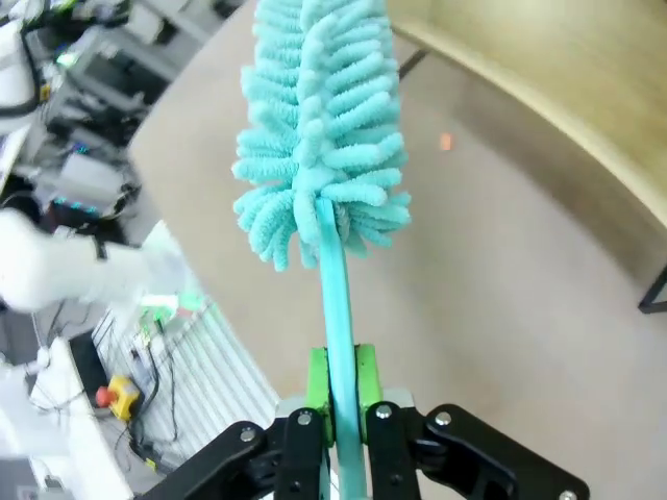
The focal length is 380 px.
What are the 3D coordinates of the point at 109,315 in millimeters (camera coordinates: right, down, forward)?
(-571, 147, 831)

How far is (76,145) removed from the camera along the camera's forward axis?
5.603 feet

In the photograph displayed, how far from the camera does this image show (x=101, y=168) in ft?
6.101

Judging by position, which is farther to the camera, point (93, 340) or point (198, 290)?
point (93, 340)

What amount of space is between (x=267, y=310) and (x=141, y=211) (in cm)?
187.6

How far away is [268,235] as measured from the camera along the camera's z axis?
0.140 m

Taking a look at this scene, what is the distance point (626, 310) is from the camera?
29.2cm

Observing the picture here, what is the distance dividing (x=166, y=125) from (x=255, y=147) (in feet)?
1.981

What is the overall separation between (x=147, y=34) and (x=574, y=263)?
9.869 ft

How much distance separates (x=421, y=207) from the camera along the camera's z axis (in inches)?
15.88

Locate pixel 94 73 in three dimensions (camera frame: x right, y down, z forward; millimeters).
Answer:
(-1296, -993, 1562)

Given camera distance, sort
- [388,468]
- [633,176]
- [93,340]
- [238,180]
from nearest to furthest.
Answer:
[388,468] → [633,176] → [238,180] → [93,340]

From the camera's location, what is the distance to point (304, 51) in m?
0.130

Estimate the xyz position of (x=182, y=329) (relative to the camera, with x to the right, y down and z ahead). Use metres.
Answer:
(-0.306, 0.146, 0.708)

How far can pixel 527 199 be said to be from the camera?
35.5 cm

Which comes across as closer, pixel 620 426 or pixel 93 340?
pixel 620 426

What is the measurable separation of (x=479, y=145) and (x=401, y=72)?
0.479 ft

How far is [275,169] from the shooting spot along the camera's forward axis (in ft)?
0.432

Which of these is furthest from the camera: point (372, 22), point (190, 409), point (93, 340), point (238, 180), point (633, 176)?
point (93, 340)

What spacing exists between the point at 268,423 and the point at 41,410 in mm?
556

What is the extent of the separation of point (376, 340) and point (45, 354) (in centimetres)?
91.6

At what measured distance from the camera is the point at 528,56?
21.6 centimetres
